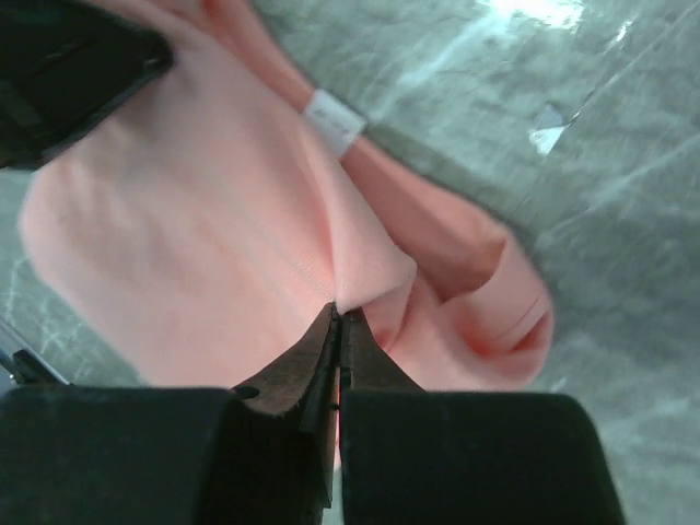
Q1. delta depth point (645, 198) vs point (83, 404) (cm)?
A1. 10.1 cm

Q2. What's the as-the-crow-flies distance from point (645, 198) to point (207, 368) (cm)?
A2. 21.6 cm

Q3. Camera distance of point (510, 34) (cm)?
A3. 13.6 cm

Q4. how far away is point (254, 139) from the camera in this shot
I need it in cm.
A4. 18.2 cm

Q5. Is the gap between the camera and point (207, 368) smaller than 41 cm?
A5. Yes

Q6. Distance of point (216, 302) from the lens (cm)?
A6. 21.8 cm

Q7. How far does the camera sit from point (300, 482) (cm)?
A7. 6.3 cm

